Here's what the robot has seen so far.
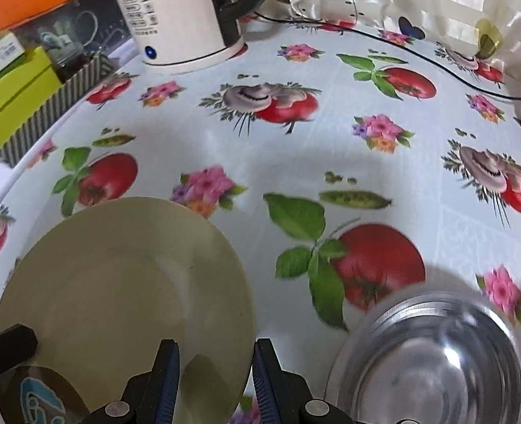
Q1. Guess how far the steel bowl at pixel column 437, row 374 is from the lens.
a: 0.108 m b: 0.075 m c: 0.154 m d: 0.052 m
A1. c

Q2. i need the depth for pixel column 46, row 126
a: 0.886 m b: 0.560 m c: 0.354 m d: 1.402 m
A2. c

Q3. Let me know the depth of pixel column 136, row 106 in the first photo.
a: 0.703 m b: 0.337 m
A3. b

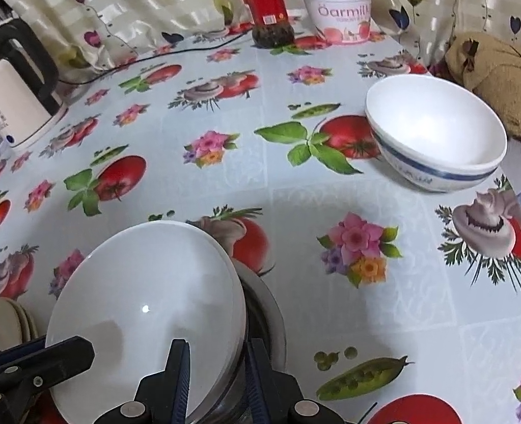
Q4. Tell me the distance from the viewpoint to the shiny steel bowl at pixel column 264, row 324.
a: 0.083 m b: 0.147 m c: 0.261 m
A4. b

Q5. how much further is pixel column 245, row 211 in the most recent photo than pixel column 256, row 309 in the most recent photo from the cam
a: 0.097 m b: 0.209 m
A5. a

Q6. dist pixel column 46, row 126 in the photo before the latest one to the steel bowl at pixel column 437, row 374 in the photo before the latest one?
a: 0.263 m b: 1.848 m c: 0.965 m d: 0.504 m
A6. d

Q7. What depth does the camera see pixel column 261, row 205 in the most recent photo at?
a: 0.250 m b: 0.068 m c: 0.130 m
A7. a

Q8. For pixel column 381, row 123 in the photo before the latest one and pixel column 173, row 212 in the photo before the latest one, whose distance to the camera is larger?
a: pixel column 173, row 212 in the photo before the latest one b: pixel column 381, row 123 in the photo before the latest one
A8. b

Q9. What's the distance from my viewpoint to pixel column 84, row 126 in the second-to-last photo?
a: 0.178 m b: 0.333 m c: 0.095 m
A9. b

